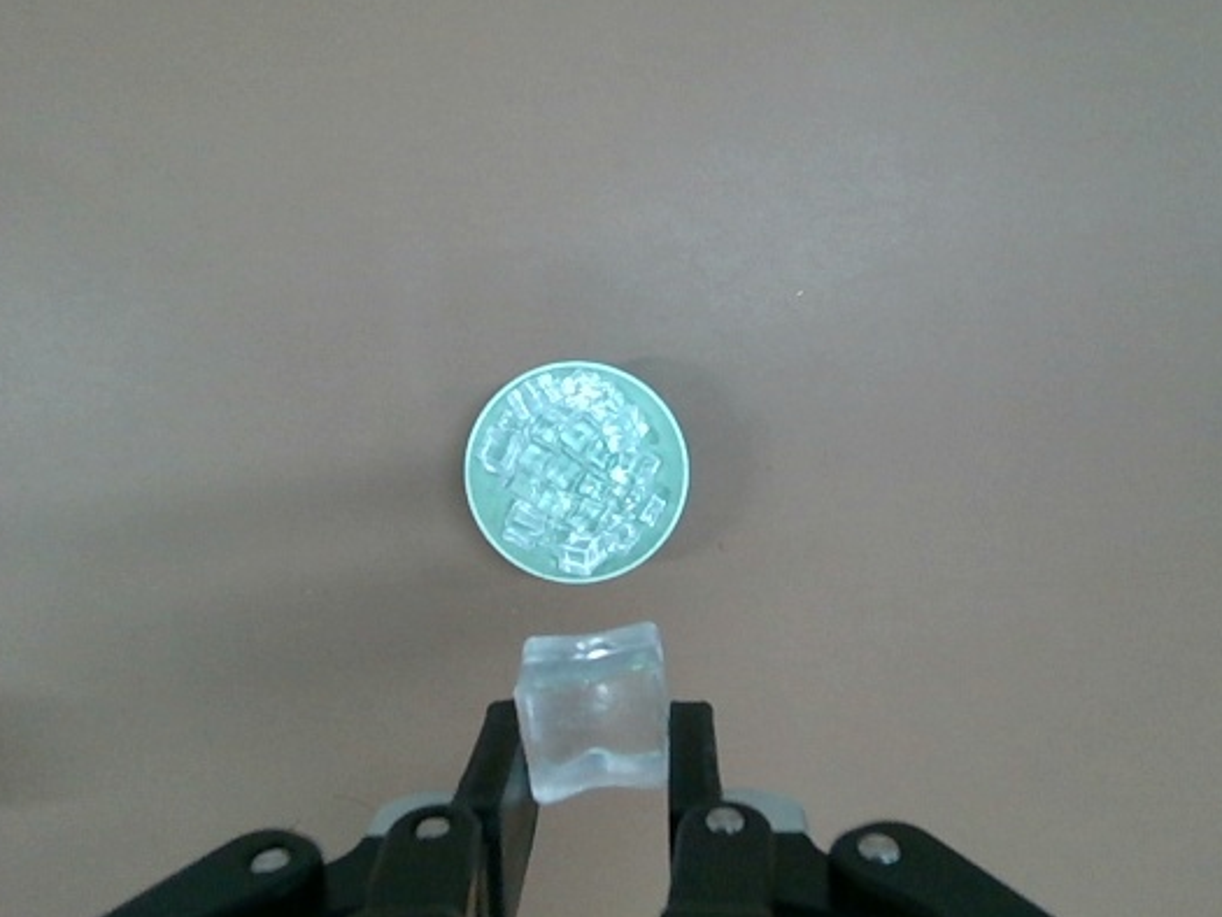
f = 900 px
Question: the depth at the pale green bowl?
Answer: I'd estimate 21.7in.

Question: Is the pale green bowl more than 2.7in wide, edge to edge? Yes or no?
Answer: Yes.

